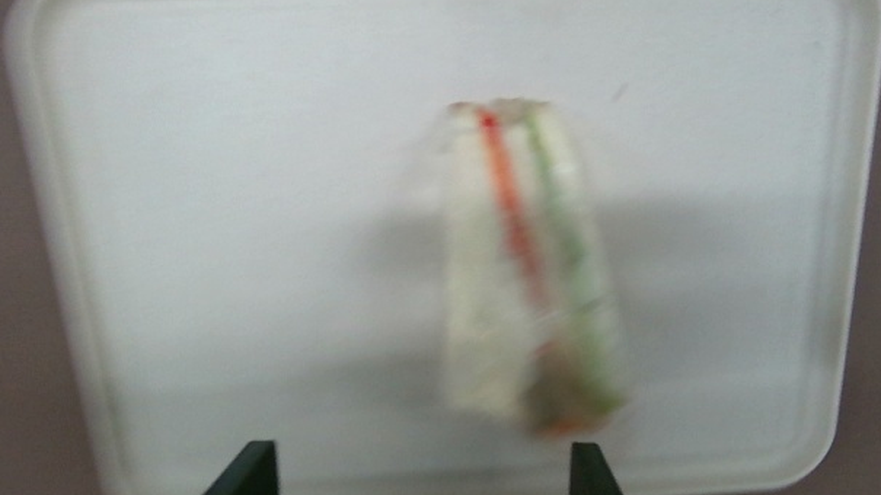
Query: fingers to the sandwich @ (532, 275) how far
Result: 130 mm.
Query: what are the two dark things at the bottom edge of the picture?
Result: the gripper's fingertips
Query: Do we move right or left to line up with the cream tray @ (219, 207)?
Result: Left.
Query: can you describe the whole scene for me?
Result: a pale, shallow tray with rounded corners sits on a brownish surface. on it is a blurry, pale wedge-shaped item with a red stripe and a green stripe, which looks like a packaged sandwich or wrap. two dark gripper tips poke in at the bottom edge.
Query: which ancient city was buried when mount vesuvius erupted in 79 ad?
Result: pompeii
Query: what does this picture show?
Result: a blurry view from above of what looks like a wrapped sandwich on a white tray, with two dark gripper tips at the bottom.
Query: I'm the arm. In my wrist camera, how far is the cream tray @ (219, 207) above or below where I'm pointing?
Result: 66 mm up.
